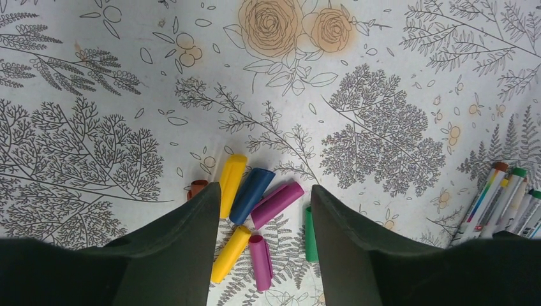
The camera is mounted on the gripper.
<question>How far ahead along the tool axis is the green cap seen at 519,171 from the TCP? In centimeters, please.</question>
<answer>about 7.2 cm</answer>
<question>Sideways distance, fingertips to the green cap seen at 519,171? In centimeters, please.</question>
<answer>right by 23.7 cm</answer>
